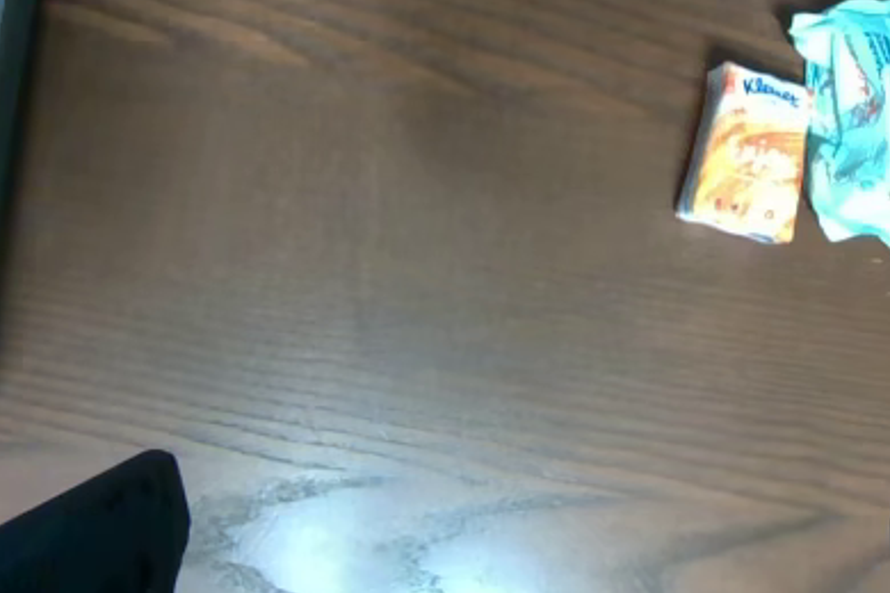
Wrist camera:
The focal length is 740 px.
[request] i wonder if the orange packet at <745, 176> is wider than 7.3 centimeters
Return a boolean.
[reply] false
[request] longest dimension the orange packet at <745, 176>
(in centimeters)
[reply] 7.3
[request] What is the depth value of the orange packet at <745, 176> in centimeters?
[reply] 33.3
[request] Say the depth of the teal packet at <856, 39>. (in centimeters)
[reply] 33.8
